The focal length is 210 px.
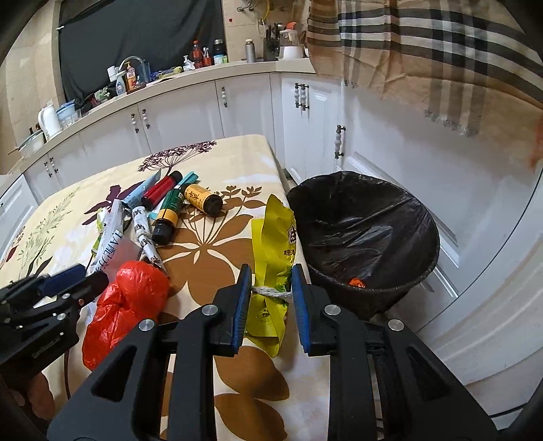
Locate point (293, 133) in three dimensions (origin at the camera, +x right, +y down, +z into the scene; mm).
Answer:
(112, -449, 1032)

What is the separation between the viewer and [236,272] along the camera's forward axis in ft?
0.55

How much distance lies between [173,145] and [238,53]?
2.940 ft

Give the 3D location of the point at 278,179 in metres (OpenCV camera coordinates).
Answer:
(0.008, -0.051, 0.266)

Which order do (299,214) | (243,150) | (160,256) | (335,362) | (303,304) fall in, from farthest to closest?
(299,214), (243,150), (160,256), (303,304), (335,362)

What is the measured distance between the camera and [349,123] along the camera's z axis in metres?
0.57

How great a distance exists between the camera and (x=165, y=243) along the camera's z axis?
0.19m

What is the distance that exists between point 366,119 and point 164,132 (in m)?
1.00

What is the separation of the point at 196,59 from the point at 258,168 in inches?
61.03

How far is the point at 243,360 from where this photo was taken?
113 mm

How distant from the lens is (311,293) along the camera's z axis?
3.55 inches

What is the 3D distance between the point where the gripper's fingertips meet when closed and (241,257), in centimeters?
5.6

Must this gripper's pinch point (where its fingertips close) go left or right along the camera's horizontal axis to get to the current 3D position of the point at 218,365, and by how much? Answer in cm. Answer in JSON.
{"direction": "left", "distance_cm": 3.7}

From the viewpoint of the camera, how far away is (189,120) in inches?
38.61

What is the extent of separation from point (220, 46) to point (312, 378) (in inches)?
71.44

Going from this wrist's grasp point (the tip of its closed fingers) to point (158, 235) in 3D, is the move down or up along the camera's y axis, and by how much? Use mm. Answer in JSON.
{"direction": "up", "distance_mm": 20}

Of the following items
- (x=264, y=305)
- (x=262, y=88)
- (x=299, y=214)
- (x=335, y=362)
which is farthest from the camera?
(x=262, y=88)

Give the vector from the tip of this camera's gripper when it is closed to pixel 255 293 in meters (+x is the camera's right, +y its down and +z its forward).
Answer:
(-0.011, 0.006, -0.017)

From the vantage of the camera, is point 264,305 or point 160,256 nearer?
point 264,305

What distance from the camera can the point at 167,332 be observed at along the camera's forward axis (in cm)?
6.6

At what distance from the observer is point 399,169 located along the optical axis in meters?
0.42

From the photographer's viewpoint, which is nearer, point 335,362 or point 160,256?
point 335,362

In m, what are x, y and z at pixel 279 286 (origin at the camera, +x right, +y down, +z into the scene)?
(0.004, 0.039, 0.117)

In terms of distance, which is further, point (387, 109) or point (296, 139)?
point (296, 139)

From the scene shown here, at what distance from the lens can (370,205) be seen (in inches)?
15.92

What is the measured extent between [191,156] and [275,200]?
297mm

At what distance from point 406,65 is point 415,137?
6.30 inches
